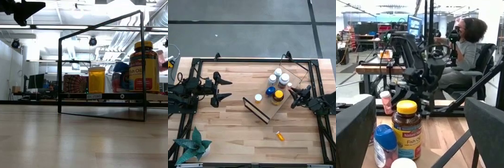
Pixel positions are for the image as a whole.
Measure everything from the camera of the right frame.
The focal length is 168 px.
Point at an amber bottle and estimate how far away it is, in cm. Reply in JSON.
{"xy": [407, 129], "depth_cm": 38.0}
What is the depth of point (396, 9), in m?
5.100
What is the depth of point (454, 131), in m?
0.608
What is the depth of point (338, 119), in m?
0.072
